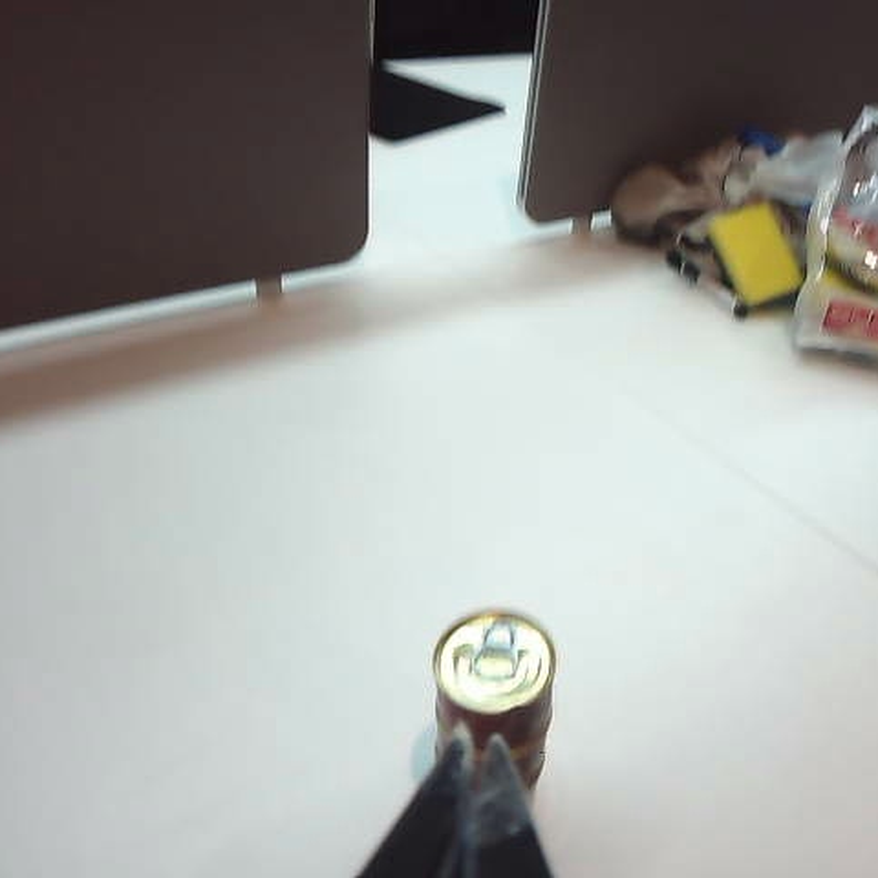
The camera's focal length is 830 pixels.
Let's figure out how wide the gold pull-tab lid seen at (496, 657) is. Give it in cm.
Approximately 5.2 centimetres
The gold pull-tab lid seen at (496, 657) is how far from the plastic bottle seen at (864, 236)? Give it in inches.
Approximately 26.5 inches
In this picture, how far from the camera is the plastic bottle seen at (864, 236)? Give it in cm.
Approximately 85.7 centimetres
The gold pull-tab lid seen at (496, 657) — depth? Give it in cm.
Approximately 36.6 centimetres
